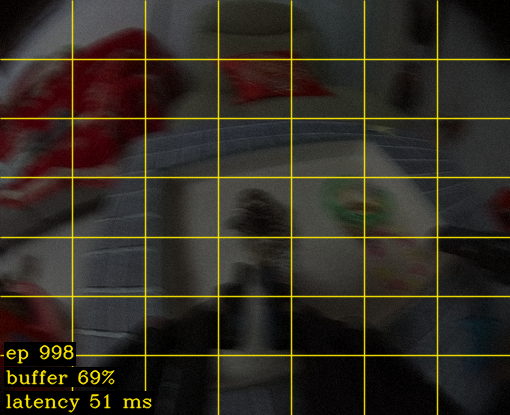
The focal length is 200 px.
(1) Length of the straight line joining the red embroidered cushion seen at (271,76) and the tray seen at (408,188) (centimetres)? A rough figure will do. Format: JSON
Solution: {"value_cm": 73}
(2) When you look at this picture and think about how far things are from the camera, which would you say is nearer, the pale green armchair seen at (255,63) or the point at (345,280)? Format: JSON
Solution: {"value": "point at (345,280)"}
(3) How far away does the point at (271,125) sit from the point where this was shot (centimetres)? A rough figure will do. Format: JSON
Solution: {"value_cm": 33}
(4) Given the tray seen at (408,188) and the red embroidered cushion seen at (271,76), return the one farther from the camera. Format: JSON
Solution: {"value": "red embroidered cushion"}
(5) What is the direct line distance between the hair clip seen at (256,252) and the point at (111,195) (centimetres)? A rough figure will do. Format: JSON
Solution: {"value_cm": 21}
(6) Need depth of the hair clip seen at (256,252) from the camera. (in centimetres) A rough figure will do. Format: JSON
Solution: {"value_cm": 16}
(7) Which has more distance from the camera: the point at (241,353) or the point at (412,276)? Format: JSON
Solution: {"value": "point at (412,276)"}
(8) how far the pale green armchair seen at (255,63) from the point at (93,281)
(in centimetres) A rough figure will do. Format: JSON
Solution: {"value_cm": 93}
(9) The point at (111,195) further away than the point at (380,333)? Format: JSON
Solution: {"value": true}
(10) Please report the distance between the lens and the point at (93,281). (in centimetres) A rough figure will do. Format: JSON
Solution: {"value_cm": 14}
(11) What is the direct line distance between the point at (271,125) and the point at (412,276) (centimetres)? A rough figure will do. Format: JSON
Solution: {"value_cm": 32}
